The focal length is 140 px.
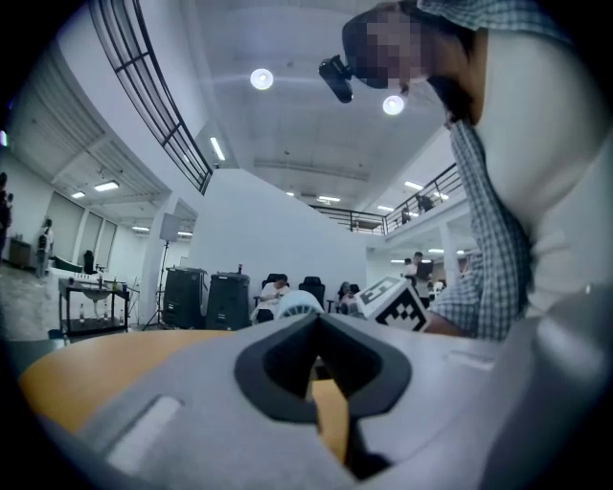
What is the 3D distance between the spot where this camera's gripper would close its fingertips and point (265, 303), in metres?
2.12

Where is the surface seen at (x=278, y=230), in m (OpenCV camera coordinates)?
(-0.589, -0.263, 2.712)

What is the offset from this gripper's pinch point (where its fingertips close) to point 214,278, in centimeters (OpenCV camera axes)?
(-131.8, 43.2, 164.7)

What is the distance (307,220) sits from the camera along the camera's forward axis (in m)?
2.87

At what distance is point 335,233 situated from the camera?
2900 millimetres

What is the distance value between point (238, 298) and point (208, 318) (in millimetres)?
506

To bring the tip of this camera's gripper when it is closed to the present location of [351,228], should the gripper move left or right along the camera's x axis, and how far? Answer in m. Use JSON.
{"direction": "right", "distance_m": 1.427}

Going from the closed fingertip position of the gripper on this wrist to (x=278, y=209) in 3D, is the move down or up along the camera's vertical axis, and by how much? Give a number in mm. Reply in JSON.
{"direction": "up", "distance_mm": 754}

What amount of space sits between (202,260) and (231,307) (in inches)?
51.73

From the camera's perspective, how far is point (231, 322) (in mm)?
1621

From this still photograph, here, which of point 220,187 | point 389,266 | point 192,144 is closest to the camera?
point 192,144

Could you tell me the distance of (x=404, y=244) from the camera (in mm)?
4152

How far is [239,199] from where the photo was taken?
275.7 cm

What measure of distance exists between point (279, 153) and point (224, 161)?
205.1cm

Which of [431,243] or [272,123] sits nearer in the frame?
[272,123]

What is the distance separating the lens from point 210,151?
12.698 ft

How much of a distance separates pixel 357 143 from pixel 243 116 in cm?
337.4

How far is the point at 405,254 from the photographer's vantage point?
17.841 ft

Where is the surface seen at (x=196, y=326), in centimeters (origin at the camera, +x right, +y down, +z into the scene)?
(-162.8, 120.7, 161.3)

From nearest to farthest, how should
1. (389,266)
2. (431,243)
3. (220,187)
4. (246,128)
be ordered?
1. (220,187)
2. (246,128)
3. (431,243)
4. (389,266)

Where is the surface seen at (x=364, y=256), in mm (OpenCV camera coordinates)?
(1138, 250, 2858)

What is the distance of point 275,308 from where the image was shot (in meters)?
1.91

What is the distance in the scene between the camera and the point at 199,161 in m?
2.64

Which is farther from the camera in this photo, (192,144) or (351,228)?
(351,228)

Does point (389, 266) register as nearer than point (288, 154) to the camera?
No

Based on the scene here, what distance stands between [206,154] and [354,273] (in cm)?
567.1

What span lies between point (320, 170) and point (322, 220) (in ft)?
10.64
